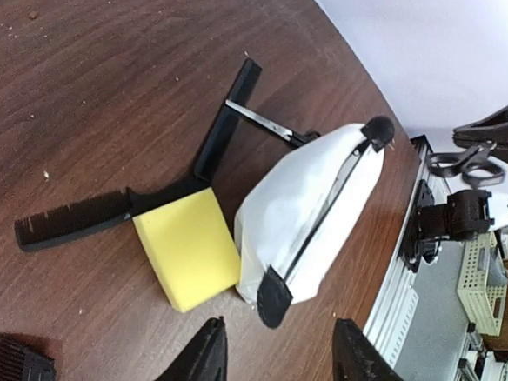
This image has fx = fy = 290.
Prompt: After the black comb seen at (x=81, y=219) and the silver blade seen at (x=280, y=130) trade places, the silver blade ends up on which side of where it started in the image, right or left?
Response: left

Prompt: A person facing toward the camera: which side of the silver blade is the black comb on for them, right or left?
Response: right

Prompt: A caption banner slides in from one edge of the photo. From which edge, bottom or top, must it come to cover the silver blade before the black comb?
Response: top

